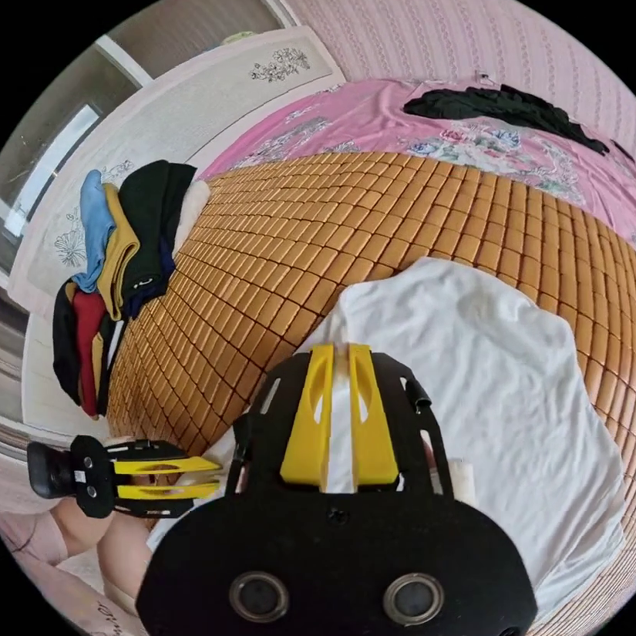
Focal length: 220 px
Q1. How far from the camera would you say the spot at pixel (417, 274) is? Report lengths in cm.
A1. ~21 centimeters

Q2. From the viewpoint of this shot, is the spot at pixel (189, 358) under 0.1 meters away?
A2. no

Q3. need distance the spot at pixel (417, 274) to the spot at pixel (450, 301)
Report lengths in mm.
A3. ~44 millimeters

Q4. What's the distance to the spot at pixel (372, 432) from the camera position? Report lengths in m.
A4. ~0.06 meters

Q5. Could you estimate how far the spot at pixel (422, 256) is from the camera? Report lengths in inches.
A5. ~9 inches

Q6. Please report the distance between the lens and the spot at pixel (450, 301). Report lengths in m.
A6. ~0.19 meters

